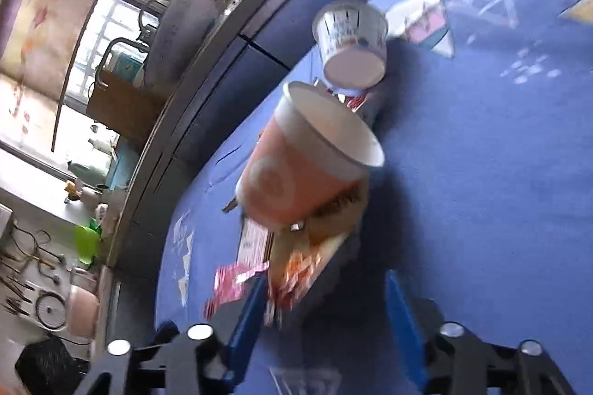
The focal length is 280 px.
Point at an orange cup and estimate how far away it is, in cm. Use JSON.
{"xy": [314, 147], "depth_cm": 14.0}
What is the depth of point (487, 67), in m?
0.148
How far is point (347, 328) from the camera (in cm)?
17.2
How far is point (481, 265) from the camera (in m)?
0.124
